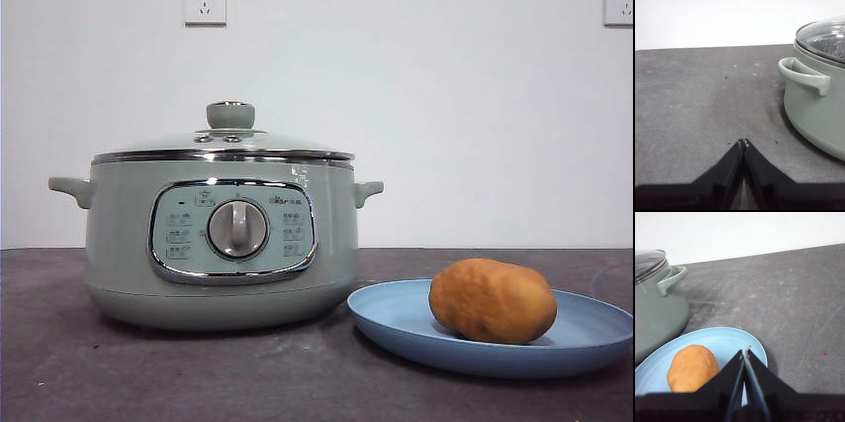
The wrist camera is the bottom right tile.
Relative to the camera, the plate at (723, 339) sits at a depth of 34.5 cm.
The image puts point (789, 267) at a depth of 57.4 cm.
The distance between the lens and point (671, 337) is 36.2 cm.
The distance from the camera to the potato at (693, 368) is 23.0 cm.
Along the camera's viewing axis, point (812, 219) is 63.2 cm out.
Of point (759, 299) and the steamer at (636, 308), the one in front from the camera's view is the steamer at (636, 308).
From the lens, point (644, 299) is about 31.1 cm away.
